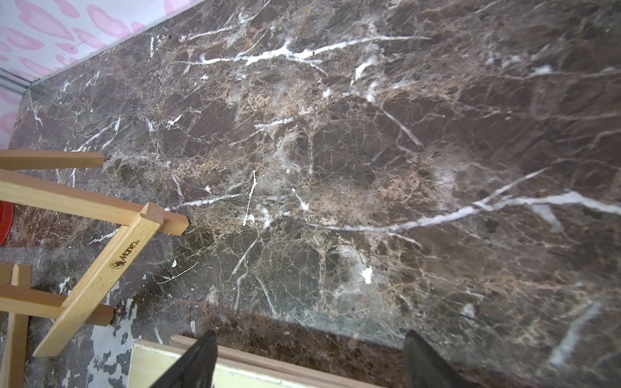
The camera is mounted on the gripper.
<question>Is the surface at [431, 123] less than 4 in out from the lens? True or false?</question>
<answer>false</answer>
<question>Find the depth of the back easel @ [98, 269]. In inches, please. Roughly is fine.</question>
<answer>Maybe 8 in.</answer>
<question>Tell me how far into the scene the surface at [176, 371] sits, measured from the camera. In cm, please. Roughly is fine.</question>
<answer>That's 7 cm.</answer>
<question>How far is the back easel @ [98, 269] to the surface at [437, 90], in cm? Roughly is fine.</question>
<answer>34 cm or so.</answer>
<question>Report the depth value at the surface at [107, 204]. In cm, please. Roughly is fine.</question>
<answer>21 cm.</answer>
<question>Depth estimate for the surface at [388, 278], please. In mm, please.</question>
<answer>168 mm.</answer>
